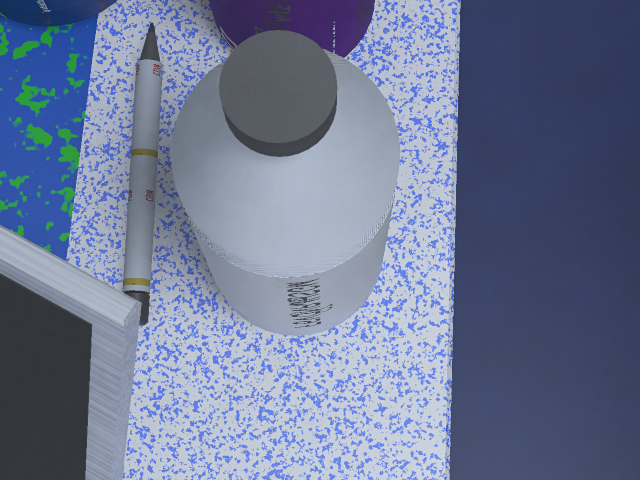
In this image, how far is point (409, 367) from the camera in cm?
55.2

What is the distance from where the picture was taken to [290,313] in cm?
50.3

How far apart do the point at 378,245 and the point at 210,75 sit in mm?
85

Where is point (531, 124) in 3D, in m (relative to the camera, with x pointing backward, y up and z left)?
(-1.426, 0.114, -0.209)

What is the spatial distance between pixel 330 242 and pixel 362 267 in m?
0.06

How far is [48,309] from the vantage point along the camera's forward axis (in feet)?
1.20

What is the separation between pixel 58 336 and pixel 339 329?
0.643 ft

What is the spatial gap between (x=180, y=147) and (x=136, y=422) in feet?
0.54

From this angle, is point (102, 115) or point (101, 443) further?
point (102, 115)

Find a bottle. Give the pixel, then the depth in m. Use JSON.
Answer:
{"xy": [288, 181], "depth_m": 0.390}

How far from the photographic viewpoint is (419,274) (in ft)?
1.84

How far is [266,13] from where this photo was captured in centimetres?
51.0

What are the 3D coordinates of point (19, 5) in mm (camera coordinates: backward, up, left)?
(-556, 90, 116)

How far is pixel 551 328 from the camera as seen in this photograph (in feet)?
4.54

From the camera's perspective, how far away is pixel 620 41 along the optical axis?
1443mm

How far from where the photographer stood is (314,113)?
36.3 centimetres

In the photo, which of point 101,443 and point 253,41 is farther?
point 101,443

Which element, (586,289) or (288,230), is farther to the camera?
(586,289)
